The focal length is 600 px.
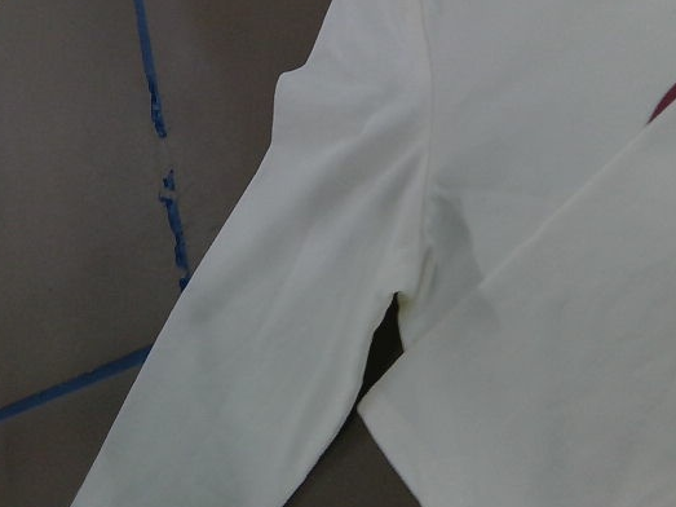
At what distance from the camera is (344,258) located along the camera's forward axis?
0.328 m

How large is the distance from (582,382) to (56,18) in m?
0.512

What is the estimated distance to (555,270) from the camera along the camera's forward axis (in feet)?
0.890

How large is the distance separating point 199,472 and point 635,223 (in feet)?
0.898

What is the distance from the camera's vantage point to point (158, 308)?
0.400 metres

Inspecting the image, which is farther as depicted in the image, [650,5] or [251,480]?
[251,480]

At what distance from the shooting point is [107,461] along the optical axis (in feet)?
1.319

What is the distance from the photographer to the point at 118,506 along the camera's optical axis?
391 millimetres

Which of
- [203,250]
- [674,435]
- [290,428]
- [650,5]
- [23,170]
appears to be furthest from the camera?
[23,170]

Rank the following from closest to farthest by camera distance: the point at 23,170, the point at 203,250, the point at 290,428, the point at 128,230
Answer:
1. the point at 290,428
2. the point at 203,250
3. the point at 128,230
4. the point at 23,170

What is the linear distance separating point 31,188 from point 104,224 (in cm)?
10.8

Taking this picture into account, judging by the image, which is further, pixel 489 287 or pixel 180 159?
pixel 180 159

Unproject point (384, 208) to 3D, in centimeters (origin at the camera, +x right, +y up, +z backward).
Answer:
(2.5, 2.4, -32.1)

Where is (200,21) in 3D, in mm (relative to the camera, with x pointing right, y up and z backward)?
(-98, 166, -419)

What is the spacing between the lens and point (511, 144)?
0.290 m

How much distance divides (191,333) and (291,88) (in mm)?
166

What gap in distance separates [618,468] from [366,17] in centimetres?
26.3

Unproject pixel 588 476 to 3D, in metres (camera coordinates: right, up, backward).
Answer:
(0.104, -0.092, -0.254)

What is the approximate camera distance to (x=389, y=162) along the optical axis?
0.324m

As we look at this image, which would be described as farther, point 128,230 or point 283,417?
point 128,230

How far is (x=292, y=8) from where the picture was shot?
1.234 ft

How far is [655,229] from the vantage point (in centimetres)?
25.2

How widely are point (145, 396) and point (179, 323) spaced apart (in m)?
0.054
